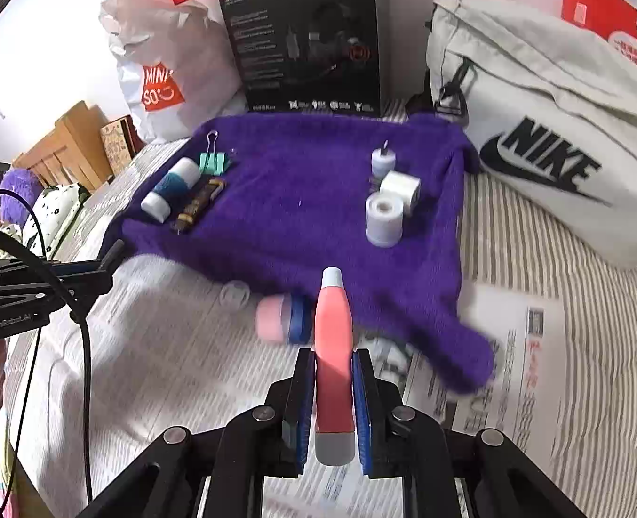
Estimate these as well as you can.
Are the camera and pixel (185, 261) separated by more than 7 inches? Yes.
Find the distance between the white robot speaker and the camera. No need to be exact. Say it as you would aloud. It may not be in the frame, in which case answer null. null
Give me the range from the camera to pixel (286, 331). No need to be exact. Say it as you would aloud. Seven inches.
